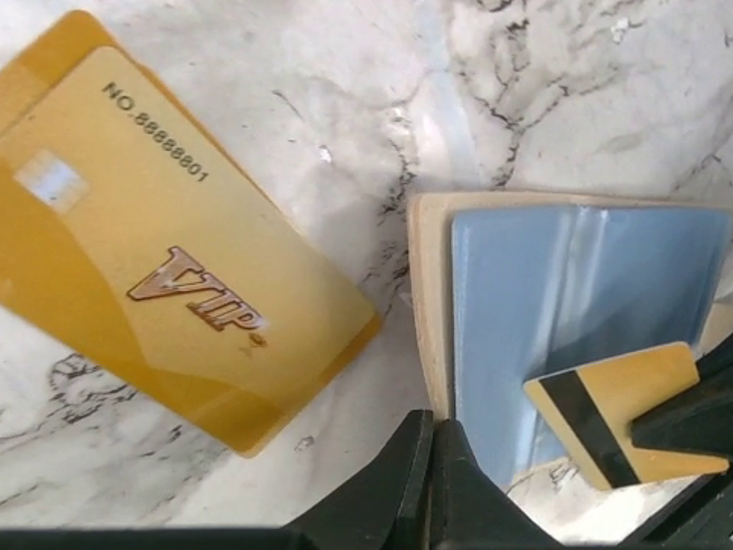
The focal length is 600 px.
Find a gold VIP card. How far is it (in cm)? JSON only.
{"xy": [148, 261], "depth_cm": 13.2}
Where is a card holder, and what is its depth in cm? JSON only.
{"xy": [575, 306], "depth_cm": 20.0}
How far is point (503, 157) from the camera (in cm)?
17.3
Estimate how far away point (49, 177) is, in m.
0.117
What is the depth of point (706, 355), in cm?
19.3
